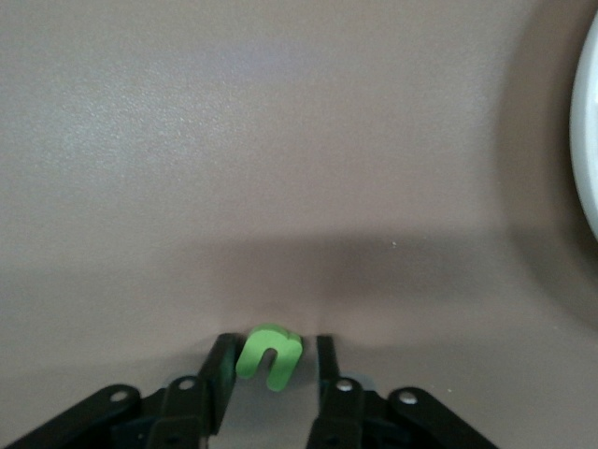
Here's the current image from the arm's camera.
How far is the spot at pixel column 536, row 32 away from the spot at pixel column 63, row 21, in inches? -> approx. 7.7 in
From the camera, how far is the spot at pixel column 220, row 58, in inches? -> approx. 5.8 in
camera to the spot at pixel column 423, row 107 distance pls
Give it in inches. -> approx. 6.0 in
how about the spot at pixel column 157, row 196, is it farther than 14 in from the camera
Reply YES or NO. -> NO
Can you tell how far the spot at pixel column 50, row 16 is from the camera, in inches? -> approx. 5.6 in
